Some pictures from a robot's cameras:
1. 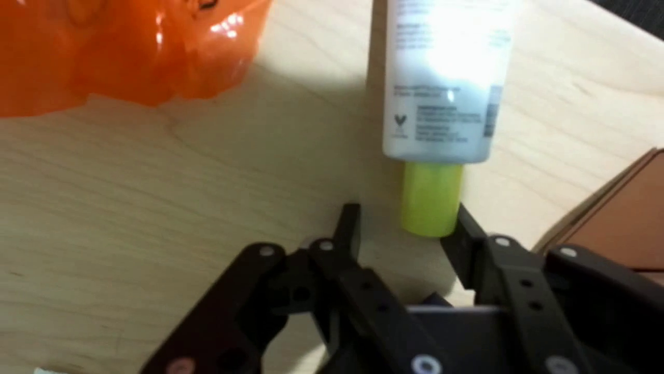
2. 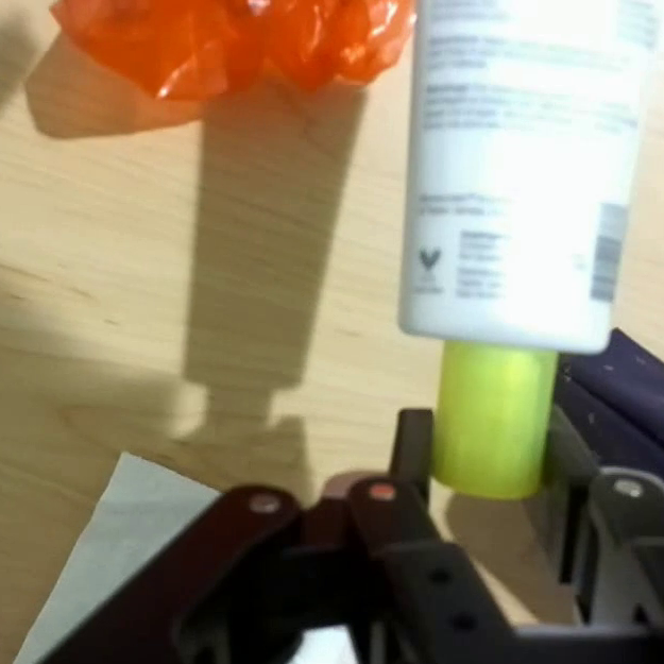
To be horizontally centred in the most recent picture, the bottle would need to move left.
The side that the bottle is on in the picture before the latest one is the right.
